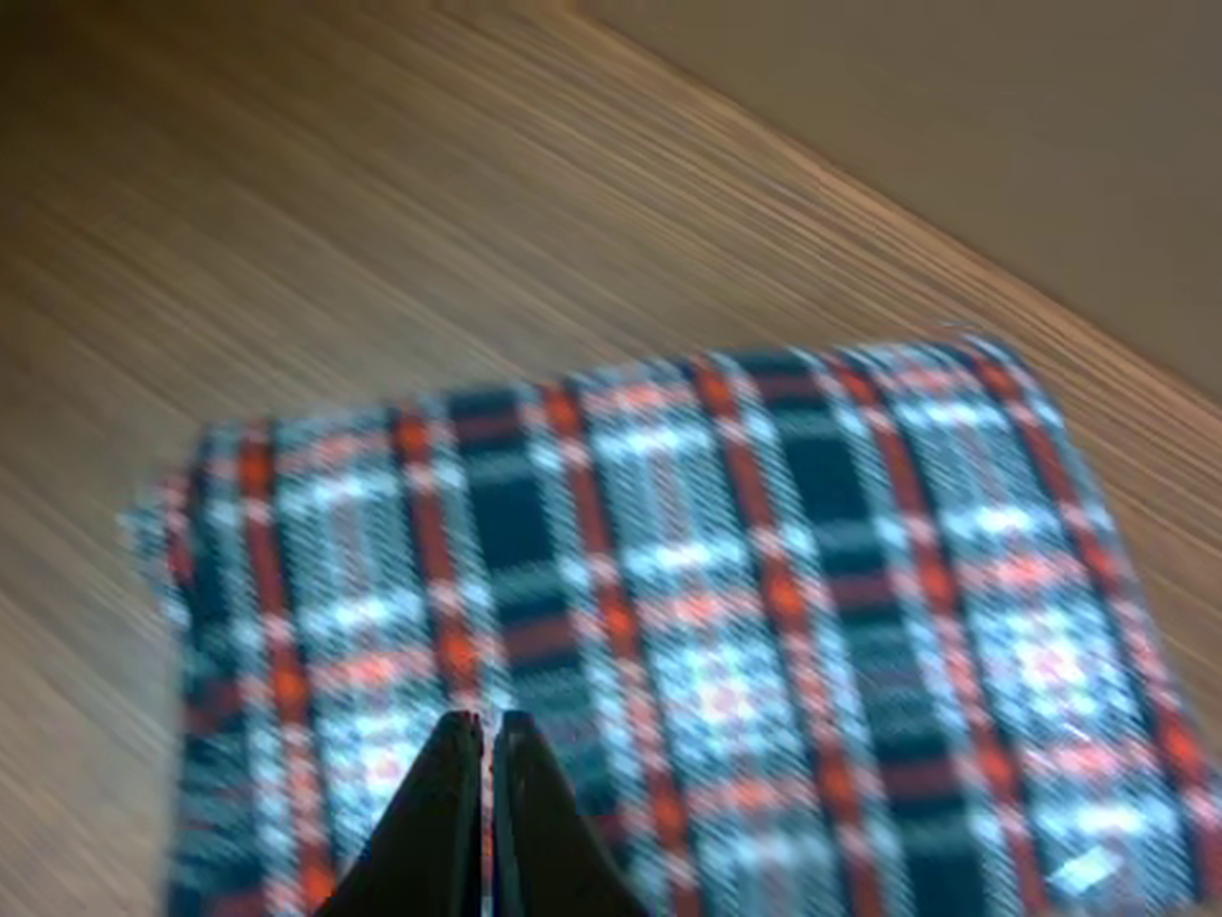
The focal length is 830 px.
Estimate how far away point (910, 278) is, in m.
0.273
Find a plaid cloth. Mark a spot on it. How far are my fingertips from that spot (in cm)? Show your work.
Where the fingertips would meet: pixel (487, 753), depth ≈ 9.5 cm
Plaid cloth: pixel (581, 500), depth ≈ 20.5 cm
Ahead = object depth − fingertip depth = 20.5 − 9.5 = 11.0 cm
Right of the fingertips ≈ 2.2 cm
Down from the fingertips ≈ -2.4 cm
Total distance = √(ahead² + right² + down²) = √(11.0² + 2.2² + (-2.4)²) = 11.5 cm
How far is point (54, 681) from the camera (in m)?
0.236
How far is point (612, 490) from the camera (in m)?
0.206
